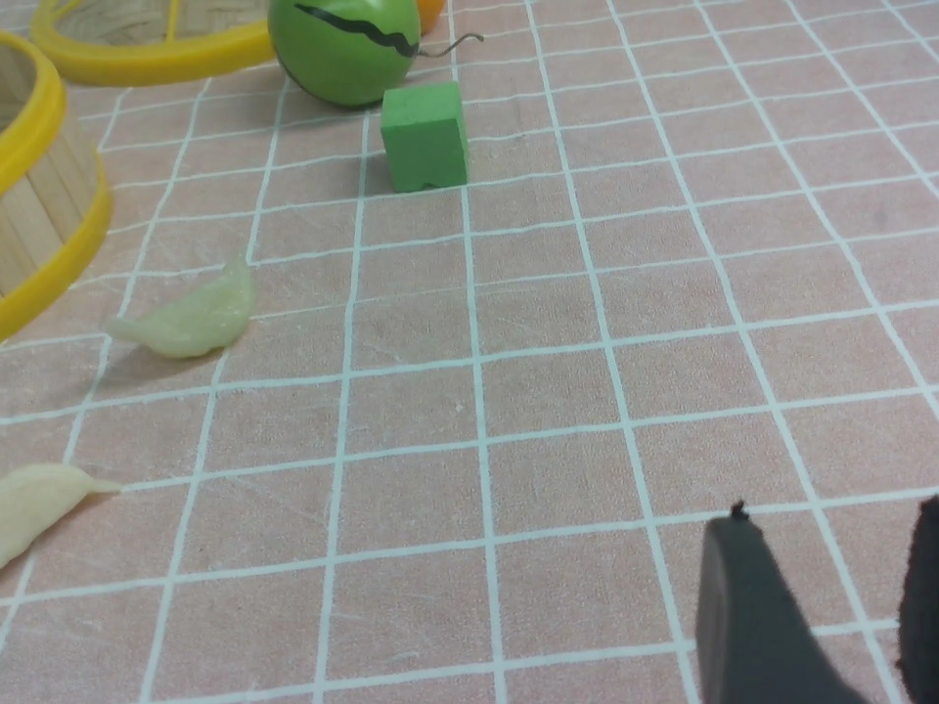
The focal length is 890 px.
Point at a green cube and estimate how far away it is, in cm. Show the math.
Location: (422, 109)
Edge pixels: (418, 86), (430, 187)
Apparent size = sqrt((430 - 418)**2 + (187 - 86)**2) = 102 px
True size ~ 4.6 cm
Distance from the camera = focal length * true size / apparent size = 890 * 4.6 / 102 = 40.1 cm
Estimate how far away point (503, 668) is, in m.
0.237
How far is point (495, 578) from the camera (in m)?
0.257
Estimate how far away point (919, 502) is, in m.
0.259
